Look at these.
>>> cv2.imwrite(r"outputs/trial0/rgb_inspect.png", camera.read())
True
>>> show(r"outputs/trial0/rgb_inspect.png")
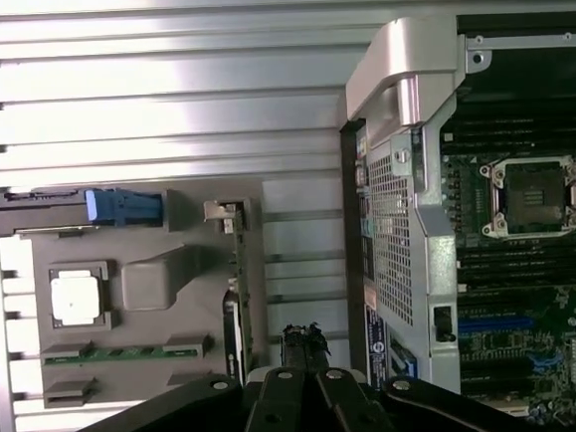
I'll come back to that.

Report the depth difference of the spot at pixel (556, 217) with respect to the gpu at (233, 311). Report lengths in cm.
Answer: 7.1 cm.
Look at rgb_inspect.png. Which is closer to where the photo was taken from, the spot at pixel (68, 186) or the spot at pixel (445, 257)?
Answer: The spot at pixel (445, 257).
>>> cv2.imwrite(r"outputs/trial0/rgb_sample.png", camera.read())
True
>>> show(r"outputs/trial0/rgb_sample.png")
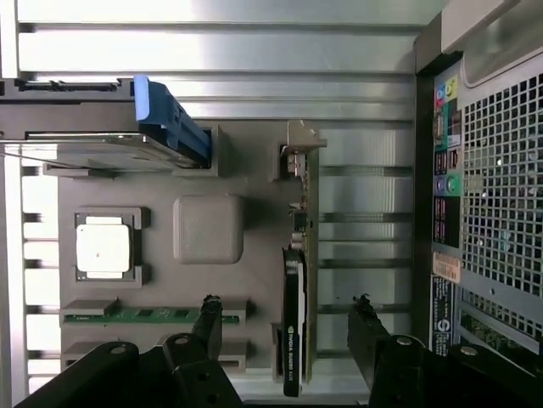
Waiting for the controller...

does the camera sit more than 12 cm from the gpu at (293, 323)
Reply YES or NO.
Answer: YES.
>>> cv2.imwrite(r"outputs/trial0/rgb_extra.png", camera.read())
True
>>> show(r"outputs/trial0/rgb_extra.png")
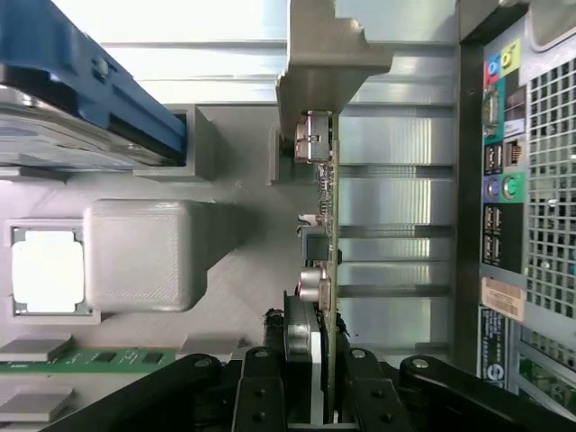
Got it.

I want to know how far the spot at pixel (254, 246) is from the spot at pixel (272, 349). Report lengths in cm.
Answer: 12.2 cm.
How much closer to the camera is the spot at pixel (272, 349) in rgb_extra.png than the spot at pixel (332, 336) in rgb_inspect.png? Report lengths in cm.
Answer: 27.2 cm.
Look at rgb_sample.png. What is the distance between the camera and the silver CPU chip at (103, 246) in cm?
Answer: 26.4 cm.
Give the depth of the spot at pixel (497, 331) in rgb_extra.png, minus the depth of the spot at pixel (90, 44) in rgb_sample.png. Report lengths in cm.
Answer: -6.1 cm.
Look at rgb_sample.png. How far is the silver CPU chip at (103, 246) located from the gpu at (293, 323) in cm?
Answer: 16.3 cm.
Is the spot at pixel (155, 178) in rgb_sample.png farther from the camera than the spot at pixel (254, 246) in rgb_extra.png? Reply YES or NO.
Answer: YES.
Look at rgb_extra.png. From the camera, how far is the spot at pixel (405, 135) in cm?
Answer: 23.3 cm.
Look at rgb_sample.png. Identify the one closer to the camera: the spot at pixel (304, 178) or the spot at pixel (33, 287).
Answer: The spot at pixel (304, 178).
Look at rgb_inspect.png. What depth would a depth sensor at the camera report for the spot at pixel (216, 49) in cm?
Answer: 37.8 cm.
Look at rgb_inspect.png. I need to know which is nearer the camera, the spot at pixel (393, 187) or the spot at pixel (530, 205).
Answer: The spot at pixel (393, 187).
